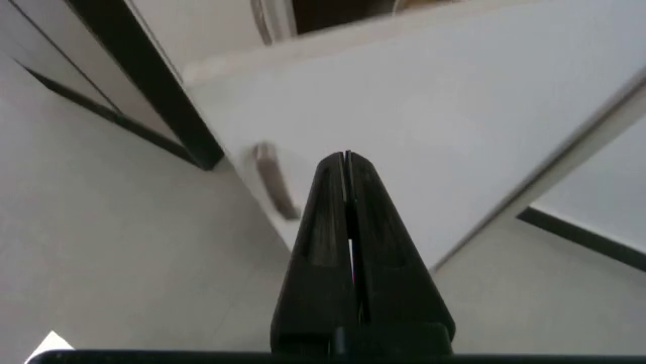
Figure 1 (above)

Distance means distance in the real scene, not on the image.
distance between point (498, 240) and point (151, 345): 91 cm.
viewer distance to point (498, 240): 81 cm.
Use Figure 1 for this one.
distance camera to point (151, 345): 83 cm.
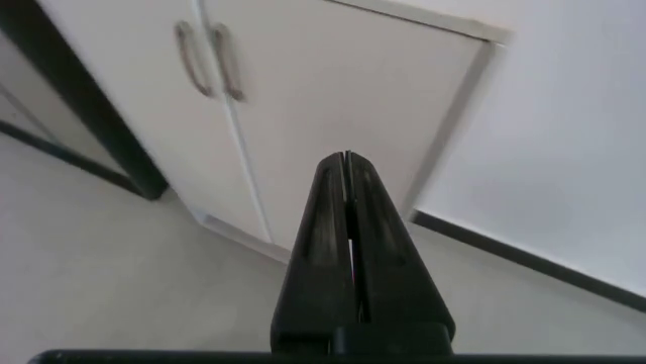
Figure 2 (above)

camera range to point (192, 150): 66 cm.
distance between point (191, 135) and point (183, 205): 49 cm.
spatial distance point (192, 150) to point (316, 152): 30 cm.
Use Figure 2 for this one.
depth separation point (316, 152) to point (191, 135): 12 cm.
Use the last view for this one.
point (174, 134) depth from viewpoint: 64 cm.
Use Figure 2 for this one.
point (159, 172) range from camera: 105 cm.
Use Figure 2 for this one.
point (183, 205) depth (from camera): 103 cm.
